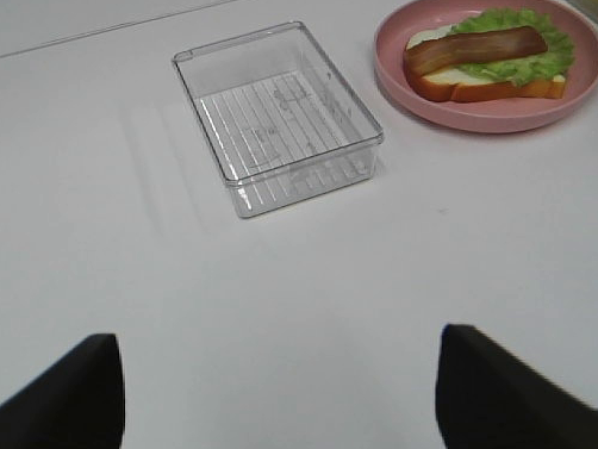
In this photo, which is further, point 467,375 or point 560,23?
point 560,23

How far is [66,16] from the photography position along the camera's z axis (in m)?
0.700

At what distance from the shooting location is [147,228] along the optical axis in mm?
477

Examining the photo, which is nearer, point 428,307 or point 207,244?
point 428,307

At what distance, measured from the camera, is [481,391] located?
0.100m

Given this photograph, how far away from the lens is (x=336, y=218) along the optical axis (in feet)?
1.557

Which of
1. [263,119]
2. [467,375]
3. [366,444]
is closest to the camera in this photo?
[467,375]

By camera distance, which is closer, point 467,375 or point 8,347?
point 467,375

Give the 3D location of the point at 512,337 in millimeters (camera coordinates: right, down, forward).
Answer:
(141, 75, 400)

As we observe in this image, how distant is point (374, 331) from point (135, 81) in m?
0.374

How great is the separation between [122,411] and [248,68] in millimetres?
508

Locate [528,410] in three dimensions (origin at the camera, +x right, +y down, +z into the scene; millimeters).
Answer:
(33, 26, 86)

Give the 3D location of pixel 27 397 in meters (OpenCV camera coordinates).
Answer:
(-0.042, 0.027, 0.090)

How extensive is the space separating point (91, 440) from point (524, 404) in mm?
70

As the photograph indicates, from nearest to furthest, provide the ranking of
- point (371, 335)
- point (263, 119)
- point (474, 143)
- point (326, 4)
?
1. point (371, 335)
2. point (474, 143)
3. point (263, 119)
4. point (326, 4)

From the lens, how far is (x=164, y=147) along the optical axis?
54.0 cm

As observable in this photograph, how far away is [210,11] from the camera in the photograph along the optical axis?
0.691 m

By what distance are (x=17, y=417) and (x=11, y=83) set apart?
0.619 m

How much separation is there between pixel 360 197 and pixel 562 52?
0.805 feet

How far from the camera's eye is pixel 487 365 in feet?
0.328

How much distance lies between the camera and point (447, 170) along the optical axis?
50.4 cm

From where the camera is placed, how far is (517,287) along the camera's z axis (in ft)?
1.395

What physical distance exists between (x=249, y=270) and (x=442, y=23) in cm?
36.3
